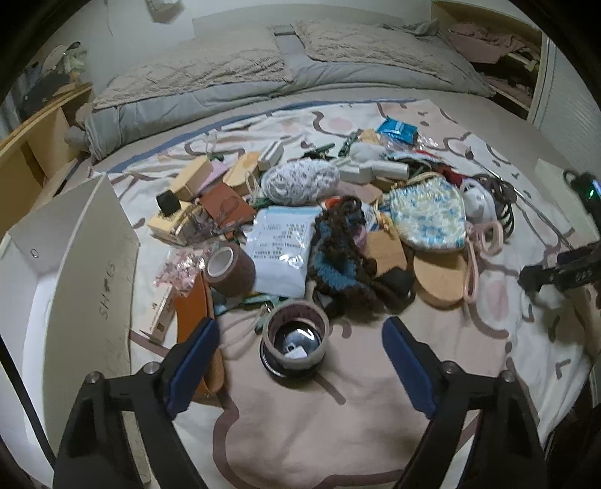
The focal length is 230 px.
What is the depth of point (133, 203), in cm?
32.1
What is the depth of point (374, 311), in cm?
18.7
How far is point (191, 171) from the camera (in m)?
0.296
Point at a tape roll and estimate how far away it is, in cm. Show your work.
Position in the image: (230, 274)
Opposite edges: (216, 289), (247, 254)
Apparent size = √((247 - 216)² + (289 - 254)²) = 47 px
Real size ≈ 3.9 cm
Depth = focal length × real size / apparent size = 230 × 3.9 / 47 = 19.1 cm
